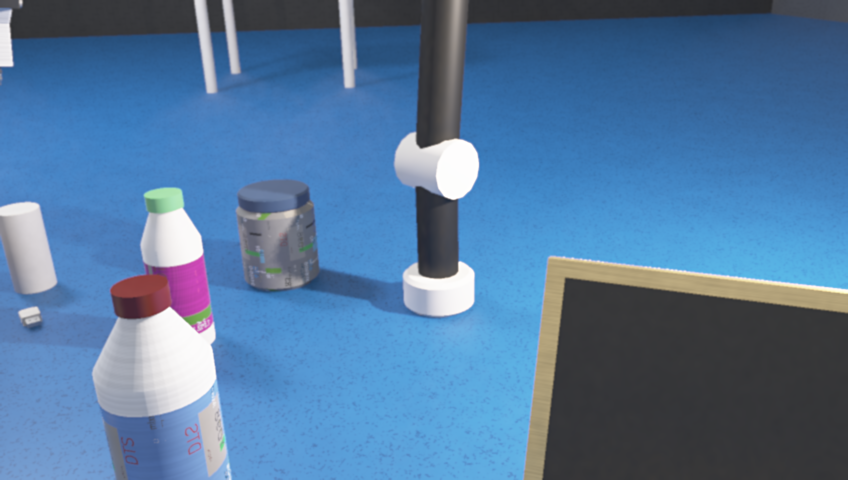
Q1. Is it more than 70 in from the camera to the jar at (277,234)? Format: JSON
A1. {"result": false}

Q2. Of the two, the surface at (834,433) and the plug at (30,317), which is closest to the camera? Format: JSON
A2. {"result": "surface at (834,433)"}

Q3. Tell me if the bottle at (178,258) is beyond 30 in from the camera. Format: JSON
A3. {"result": false}

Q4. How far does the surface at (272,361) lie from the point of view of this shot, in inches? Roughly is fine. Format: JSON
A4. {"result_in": 24}

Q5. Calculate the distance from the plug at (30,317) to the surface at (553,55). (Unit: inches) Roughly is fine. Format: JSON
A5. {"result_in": 85}

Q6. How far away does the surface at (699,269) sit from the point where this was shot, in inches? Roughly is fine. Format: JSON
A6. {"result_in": 30}

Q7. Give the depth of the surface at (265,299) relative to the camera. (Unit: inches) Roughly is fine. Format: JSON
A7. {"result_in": 29}

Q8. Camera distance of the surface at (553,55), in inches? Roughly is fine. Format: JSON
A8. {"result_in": 99}

